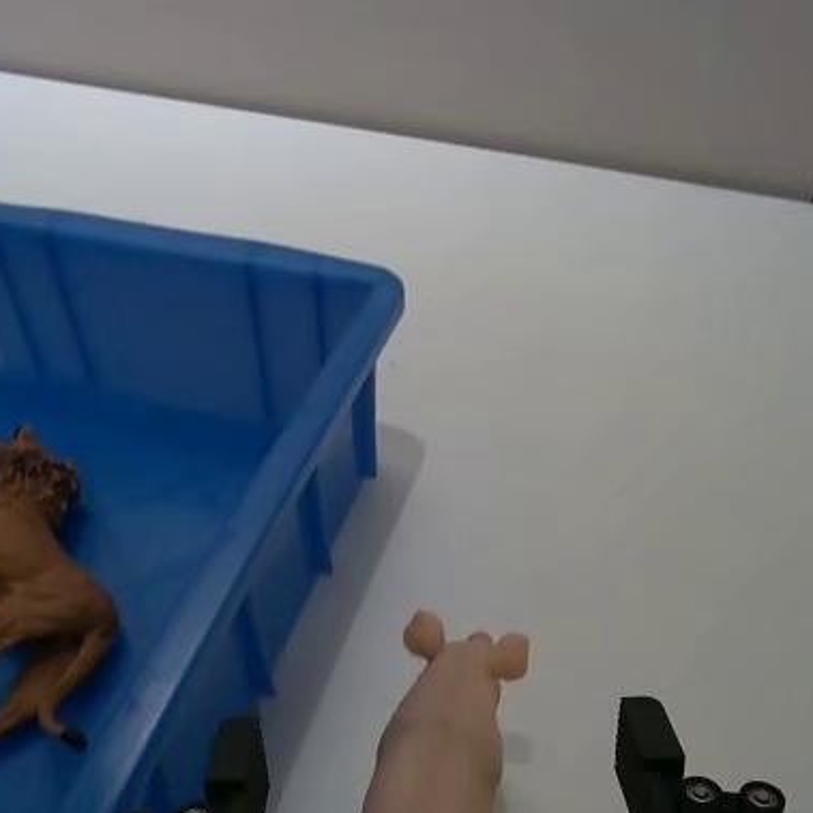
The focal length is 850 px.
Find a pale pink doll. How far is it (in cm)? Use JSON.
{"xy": [440, 762], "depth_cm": 18.2}
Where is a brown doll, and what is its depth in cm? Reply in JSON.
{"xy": [1, 580], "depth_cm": 24.1}
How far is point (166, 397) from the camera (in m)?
0.32
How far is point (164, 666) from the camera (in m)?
0.17
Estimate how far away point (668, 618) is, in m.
0.27
